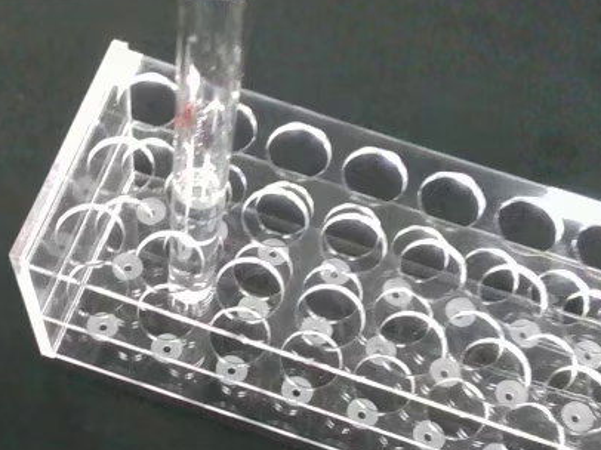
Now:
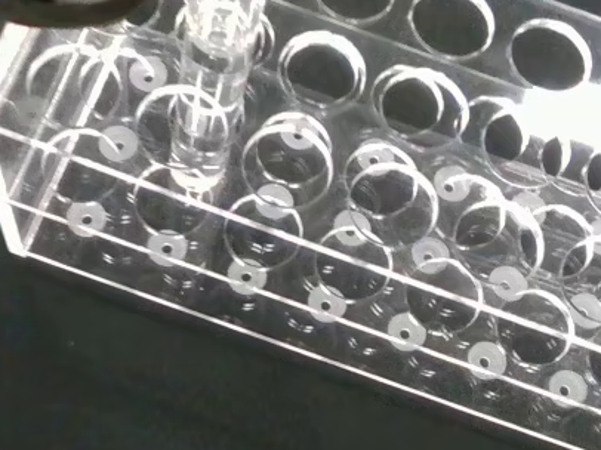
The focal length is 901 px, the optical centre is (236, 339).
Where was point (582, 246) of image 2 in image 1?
[493, 343]
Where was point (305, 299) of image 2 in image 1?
[279, 389]
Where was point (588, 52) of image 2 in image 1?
[482, 195]
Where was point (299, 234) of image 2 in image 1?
[267, 339]
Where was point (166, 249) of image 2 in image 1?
[166, 349]
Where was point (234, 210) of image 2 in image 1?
[213, 323]
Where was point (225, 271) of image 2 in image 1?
[213, 367]
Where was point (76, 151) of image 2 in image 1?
[91, 280]
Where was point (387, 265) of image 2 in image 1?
[337, 361]
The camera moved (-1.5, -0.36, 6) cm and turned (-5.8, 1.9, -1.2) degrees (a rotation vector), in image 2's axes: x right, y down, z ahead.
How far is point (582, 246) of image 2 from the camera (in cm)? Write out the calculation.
In image 1: (493, 343)
Lens distortion: small
With the camera's turn undone = (493, 343) rotated by (5.8, -1.9, 1.2) degrees = (463, 257)
Shift in x = 463 − 582 = -119 px
Pixels from centre = 463 − 236 = 227 px
Depth = (focal length × move right − pixels from centre × move ahead) ÷ shift = (901 × (-1.5) − 227 × 6) ÷ (-119) = (-1351.5 − 1362) ÷ (-119) = -2713.5 ÷ (-119) = 22.8 cm
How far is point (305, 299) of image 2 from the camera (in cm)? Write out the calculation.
In image 1: (279, 389)
Lens distortion: small
With the camera's turn undone = (279, 389) rotated by (5.8, -1.9, 1.2) degrees = (249, 298)
Shift in x = 249 − 305 = -56 px
Pixels from centre = 249 − 236 = 13 px
Depth = (focal length × move right − pixels from centre × move ahead) ÷ shift = (901 × (-1.5) − 13 × 6) ÷ (-56) = (-1351.5 − 78) ÷ (-56) = -1429.5 ÷ (-56) = 25.5 cm
